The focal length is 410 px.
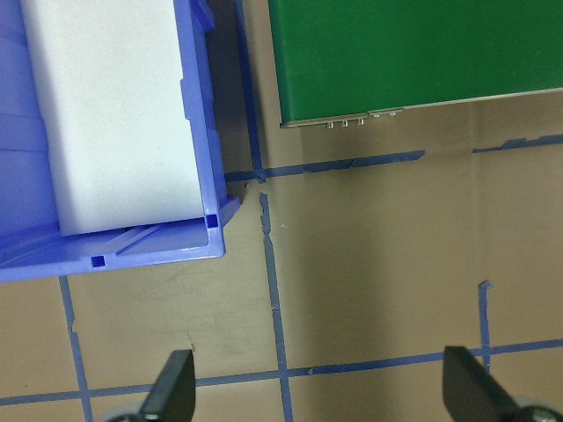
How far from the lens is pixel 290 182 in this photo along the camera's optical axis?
453 millimetres

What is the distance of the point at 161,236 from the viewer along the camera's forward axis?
0.38m

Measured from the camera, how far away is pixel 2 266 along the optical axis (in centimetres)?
32.9

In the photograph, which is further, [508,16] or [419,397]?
[419,397]

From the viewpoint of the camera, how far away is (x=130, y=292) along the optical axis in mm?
475

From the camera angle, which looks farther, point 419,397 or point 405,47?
point 419,397

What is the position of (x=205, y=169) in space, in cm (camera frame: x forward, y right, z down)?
(31.7, -6.2, -3.3)

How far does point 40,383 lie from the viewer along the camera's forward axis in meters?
0.49

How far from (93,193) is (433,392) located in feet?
1.47

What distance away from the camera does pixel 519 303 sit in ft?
1.54

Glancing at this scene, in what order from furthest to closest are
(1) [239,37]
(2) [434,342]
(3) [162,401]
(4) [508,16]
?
(2) [434,342], (1) [239,37], (4) [508,16], (3) [162,401]

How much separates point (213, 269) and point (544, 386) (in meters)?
0.42

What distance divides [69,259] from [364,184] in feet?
0.98

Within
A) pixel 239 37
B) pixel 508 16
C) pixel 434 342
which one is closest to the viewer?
pixel 508 16

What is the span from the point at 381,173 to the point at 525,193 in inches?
6.38

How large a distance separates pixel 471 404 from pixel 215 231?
0.23m

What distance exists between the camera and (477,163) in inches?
17.62

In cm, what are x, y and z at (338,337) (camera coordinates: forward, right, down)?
(47.8, 6.2, 14.8)

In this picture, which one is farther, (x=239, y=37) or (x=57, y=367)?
(x=57, y=367)

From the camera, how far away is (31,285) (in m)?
0.47

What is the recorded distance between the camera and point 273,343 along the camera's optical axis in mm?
481

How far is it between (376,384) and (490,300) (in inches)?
6.51

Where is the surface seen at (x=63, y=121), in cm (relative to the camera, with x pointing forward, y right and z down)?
(41.7, -22.7, -9.2)
